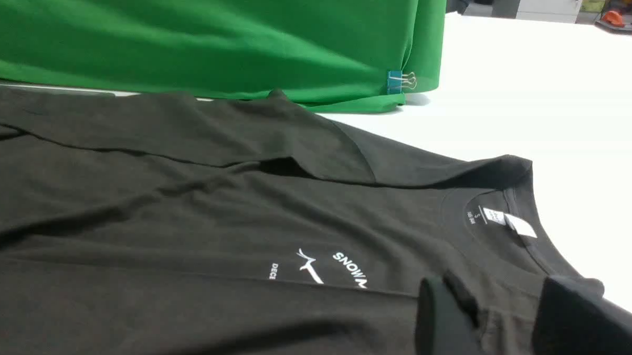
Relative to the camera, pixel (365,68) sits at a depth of 0.653 meters.
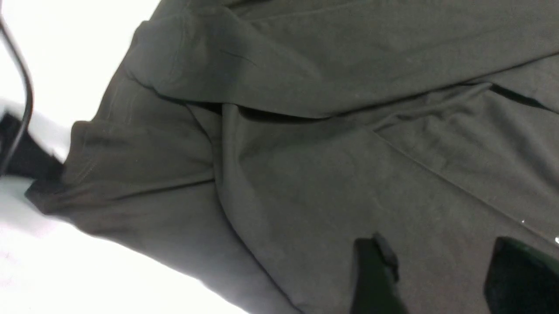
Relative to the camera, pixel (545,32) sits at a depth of 0.398 meters.
